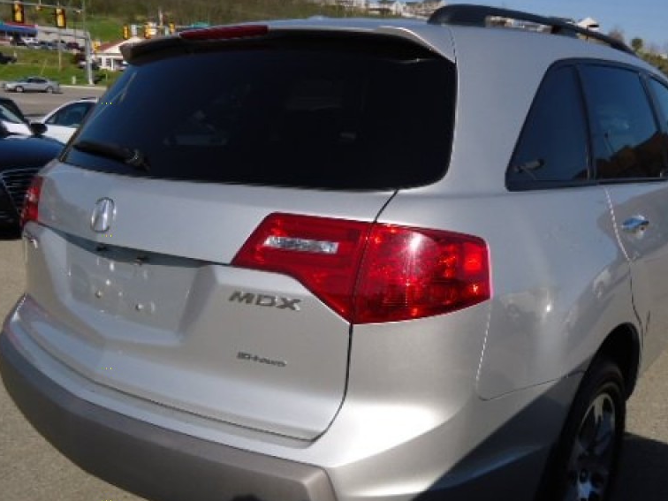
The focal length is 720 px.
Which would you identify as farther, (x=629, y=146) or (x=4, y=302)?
(x=4, y=302)

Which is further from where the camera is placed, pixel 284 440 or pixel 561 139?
pixel 561 139

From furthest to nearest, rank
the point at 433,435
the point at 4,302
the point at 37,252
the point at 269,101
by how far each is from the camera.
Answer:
the point at 4,302
the point at 37,252
the point at 269,101
the point at 433,435

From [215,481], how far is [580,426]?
1.18 m

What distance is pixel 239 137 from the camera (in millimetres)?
2147

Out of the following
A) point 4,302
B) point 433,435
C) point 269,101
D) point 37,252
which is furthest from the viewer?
point 4,302

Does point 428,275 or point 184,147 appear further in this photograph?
point 184,147

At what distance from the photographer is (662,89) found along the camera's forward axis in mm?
3579

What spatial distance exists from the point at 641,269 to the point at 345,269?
1.44 m

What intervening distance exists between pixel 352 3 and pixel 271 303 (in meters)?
7.05

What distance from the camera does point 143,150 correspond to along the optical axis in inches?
91.4

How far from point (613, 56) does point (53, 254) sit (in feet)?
7.74

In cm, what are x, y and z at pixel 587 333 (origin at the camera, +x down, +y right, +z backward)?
(26, 79, -218)

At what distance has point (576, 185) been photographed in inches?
93.8

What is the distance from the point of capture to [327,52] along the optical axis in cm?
217

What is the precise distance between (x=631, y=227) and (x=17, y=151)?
689cm

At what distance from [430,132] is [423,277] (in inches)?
16.8

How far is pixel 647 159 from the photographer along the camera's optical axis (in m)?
3.07

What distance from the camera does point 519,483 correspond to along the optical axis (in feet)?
6.57

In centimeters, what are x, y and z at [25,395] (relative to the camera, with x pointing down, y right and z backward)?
(47, -100, -239)

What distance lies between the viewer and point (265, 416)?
186 cm

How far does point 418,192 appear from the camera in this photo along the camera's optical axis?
6.05 ft

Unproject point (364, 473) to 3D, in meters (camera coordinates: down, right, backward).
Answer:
(0.54, 0.07, -1.74)
